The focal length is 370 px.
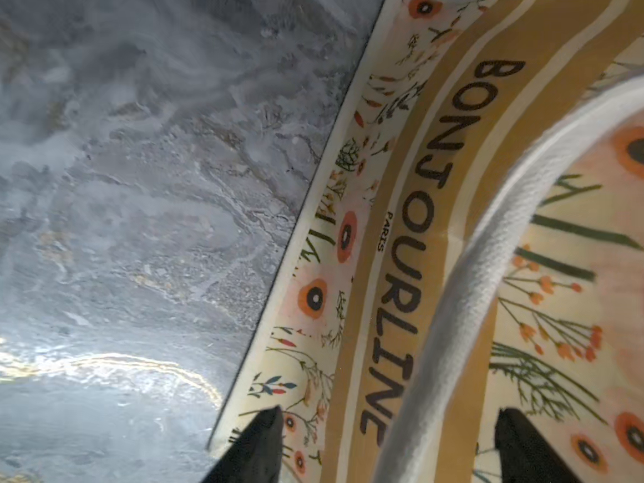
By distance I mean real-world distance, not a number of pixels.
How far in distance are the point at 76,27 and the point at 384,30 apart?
0.630 ft

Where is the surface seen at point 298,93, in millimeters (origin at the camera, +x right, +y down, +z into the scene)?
(-14, -95, 262)

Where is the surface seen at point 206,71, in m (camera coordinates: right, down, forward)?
(-0.064, -0.092, 0.231)

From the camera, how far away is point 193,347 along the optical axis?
0.866 ft

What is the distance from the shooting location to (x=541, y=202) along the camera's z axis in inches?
4.75

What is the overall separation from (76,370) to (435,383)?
0.678ft

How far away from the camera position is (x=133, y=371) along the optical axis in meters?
0.248

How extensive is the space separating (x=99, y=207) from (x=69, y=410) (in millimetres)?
106

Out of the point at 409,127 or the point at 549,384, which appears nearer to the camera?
the point at 549,384

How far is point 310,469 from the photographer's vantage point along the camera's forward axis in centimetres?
25.1

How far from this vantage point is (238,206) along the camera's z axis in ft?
0.848

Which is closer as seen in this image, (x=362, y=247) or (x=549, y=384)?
(x=549, y=384)

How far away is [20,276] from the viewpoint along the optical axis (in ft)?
0.693

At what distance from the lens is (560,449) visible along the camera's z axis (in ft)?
0.370

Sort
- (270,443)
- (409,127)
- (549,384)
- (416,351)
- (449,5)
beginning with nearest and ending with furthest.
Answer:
(270,443), (549,384), (416,351), (409,127), (449,5)

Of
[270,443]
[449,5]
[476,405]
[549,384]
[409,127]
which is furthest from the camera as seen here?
[449,5]

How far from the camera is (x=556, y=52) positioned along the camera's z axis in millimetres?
163

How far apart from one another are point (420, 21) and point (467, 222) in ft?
0.621

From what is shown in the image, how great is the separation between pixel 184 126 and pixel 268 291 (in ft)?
0.374

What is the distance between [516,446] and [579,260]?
2.54 inches

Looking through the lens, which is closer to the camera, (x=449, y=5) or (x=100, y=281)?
(x=100, y=281)

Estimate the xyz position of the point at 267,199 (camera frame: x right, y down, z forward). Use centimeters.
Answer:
(-3.4, -2.7, 26.8)

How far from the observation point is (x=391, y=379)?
0.187 meters
